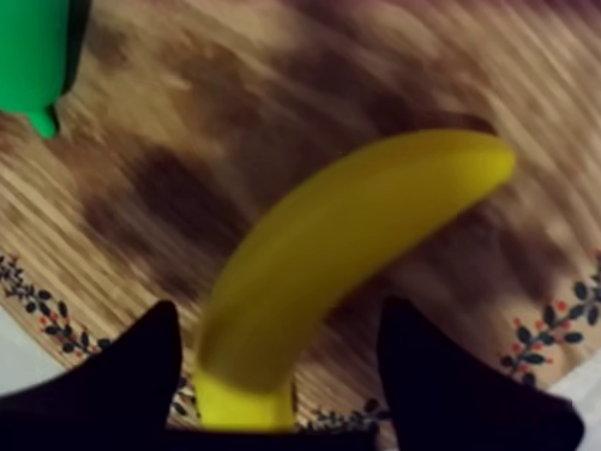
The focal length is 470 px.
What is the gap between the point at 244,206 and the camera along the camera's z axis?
150mm

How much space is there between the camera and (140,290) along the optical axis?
0.17m

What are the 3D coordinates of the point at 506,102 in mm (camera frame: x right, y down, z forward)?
(59, -35, 121)

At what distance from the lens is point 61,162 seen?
0.15 m

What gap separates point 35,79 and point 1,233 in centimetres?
7.7

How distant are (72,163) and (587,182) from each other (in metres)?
0.17

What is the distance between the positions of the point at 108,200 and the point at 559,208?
5.95 inches

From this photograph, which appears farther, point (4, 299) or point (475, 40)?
point (4, 299)

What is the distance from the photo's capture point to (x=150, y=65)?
136mm

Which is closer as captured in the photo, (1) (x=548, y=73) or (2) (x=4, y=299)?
(1) (x=548, y=73)

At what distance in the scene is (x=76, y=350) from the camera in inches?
7.12

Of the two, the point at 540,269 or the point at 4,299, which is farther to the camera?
the point at 4,299

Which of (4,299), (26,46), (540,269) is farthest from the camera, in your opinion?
(4,299)

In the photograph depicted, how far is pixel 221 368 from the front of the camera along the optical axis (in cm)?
13.5

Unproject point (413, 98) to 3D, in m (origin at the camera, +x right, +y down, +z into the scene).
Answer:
(0.032, -0.036, 0.127)

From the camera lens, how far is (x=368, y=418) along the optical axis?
16.7cm

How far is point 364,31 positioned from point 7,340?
0.23 metres

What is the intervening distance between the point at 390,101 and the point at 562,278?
0.08 metres

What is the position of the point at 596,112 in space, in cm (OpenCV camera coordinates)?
(8.6, -3.3, 11.3)

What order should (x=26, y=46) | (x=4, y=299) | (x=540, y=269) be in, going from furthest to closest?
(x=4, y=299)
(x=540, y=269)
(x=26, y=46)

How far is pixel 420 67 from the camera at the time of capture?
12.3 centimetres

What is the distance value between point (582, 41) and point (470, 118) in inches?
1.64

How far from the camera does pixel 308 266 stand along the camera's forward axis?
0.12 meters
